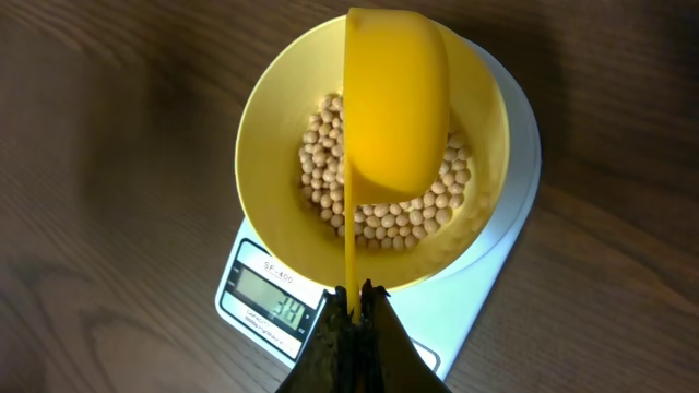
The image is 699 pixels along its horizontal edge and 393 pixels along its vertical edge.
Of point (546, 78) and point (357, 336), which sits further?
point (546, 78)

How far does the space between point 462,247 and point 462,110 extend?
0.064 meters

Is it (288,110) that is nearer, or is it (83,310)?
(288,110)

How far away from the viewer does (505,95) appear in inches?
6.77

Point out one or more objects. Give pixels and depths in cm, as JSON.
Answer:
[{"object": "beans", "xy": [377, 219], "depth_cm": 18.0}]

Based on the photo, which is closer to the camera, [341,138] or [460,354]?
[341,138]

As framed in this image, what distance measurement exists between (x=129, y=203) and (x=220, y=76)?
13.4cm

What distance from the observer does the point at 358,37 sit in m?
0.105

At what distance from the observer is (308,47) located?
16.2 centimetres

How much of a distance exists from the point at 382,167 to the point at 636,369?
0.182 metres

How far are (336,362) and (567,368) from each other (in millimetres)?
180

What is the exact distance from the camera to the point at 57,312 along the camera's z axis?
12.62 inches

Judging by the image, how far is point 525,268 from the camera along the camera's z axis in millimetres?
197

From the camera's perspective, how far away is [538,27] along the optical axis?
0.675 feet

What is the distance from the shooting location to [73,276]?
1.041ft

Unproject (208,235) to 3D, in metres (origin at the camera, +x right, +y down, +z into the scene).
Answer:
(-0.106, 0.031, 0.271)

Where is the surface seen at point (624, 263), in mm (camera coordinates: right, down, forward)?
(144, 36, 182)

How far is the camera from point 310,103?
0.181 m
